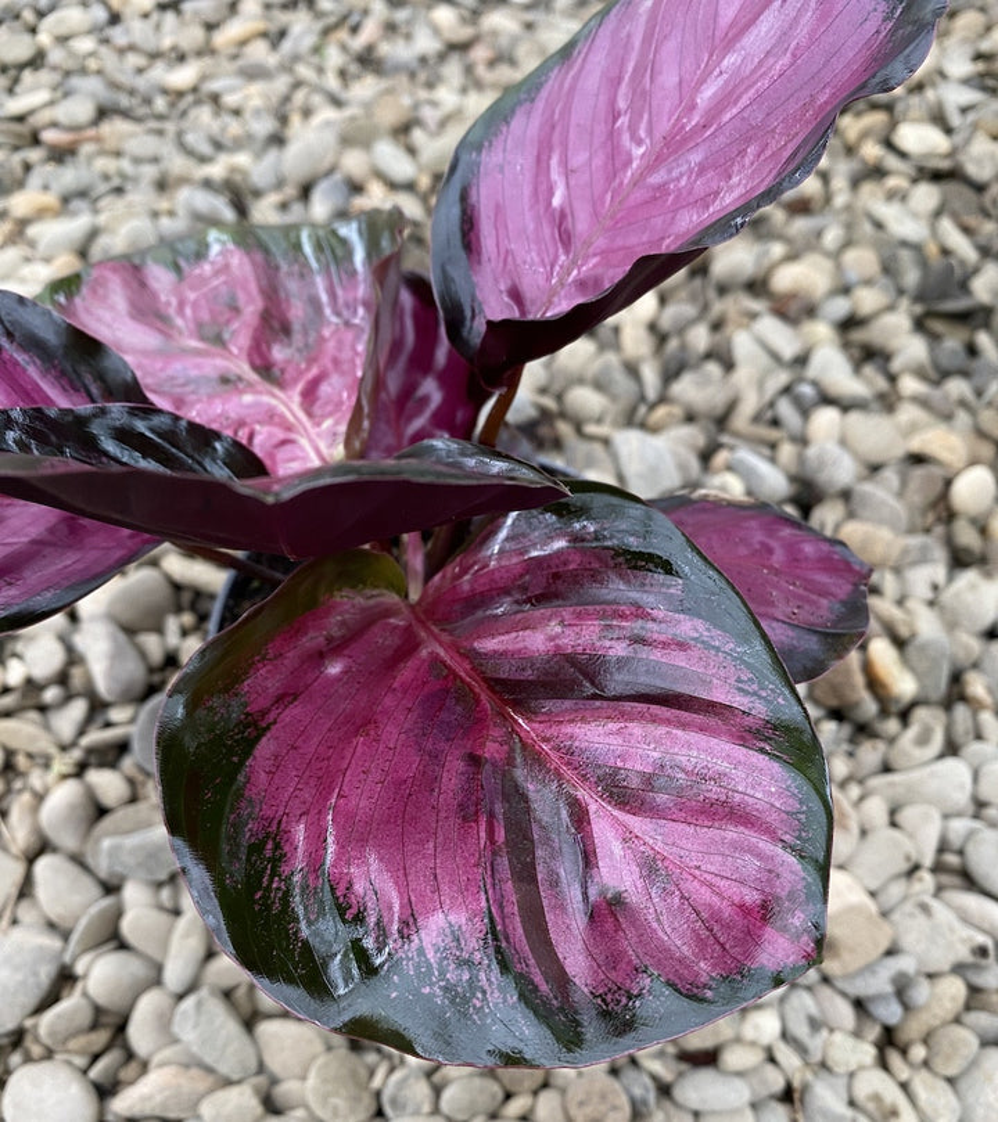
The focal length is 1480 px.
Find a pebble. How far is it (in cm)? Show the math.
Location: (928, 786)
Edges: (867, 787), (972, 784)
Size in the image = √((972 - 867)² + (787 - 784)²) = 105 px
Actual size ≈ 2.6 cm
Distance from the camera = focal length · actual size / size in the image = 1480 · 2.6 / 105 = 36.6 cm
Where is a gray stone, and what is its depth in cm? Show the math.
Location: (165, 1093)
Edges: (110, 1107), (222, 1079)
Size in the image = √((222 - 110)² + (1107 - 1079)²) = 115 px
Actual size ≈ 2.5 cm
Distance from the camera = focal length · actual size / size in the image = 1480 · 2.5 / 115 = 32.2 cm
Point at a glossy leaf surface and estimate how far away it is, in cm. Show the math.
Location: (502, 794)
Edges: (164, 783), (829, 811)
Size in the image = √((829 - 164)² + (811 - 783)²) = 666 px
Actual size ≈ 11.0 cm
Distance from the camera = focal length · actual size / size in the image = 1480 · 11.0 / 666 = 24.4 cm
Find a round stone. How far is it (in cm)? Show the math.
Location: (64, 888)
Edges: (42, 855), (81, 914)
Size in the image = √((81 - 42)² + (914 - 855)²) = 71 px
Actual size ≈ 1.6 cm
Distance from the camera = focal length · actual size / size in the image = 1480 · 1.6 / 71 = 33.4 cm
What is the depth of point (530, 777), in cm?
24.6
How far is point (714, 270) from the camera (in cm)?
44.7
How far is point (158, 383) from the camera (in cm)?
31.4
